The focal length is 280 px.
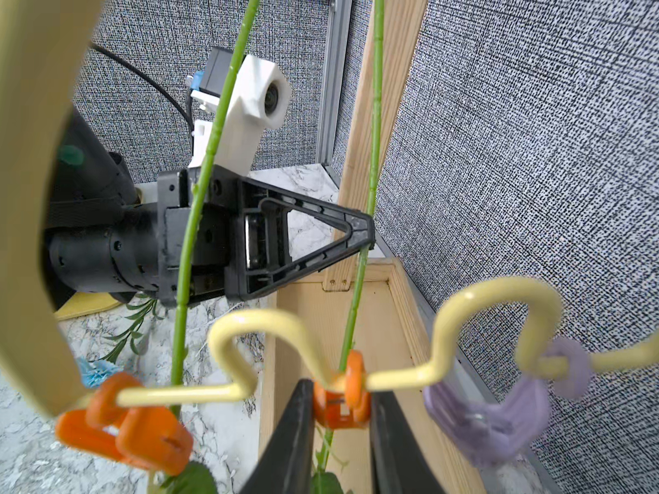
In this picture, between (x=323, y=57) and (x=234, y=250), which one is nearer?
(x=234, y=250)

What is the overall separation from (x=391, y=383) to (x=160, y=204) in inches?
4.99

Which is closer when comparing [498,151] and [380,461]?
[380,461]

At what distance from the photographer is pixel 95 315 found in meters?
0.44

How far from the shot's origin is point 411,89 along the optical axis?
502 millimetres

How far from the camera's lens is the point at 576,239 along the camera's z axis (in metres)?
0.29

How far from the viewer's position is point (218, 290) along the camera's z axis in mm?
162

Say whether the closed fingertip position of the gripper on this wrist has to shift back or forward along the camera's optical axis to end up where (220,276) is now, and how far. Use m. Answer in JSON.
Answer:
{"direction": "forward", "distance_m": 0.062}

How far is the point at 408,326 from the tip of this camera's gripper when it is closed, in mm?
373

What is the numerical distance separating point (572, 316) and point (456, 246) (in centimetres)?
18.7

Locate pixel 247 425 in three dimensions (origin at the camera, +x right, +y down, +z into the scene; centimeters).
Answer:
(-10.4, 21.3, 36.4)

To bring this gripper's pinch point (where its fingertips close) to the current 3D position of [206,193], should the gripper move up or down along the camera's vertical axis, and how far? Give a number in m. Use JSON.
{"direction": "up", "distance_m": 0.073}

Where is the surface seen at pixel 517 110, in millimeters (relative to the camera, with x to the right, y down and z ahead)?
(234, -159, 330)

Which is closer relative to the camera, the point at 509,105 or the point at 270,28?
the point at 509,105

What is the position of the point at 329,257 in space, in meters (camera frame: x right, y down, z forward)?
(0.000, 0.005, 0.156)

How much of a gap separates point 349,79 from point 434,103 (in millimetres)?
331

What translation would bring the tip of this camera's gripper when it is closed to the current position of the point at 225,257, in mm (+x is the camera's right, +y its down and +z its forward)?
(-61, -44, 57)

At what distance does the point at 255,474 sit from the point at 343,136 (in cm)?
80.1

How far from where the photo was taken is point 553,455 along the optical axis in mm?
343

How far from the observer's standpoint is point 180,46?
1.948ft

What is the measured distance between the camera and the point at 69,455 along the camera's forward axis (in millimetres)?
327

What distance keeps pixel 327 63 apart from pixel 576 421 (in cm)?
79.6

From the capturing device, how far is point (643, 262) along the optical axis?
0.786ft

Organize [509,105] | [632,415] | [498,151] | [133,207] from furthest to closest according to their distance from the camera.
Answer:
[498,151] > [509,105] > [632,415] > [133,207]

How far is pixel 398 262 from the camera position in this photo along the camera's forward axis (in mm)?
504

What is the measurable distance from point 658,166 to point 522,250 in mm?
144

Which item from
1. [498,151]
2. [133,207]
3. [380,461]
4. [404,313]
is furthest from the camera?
[404,313]
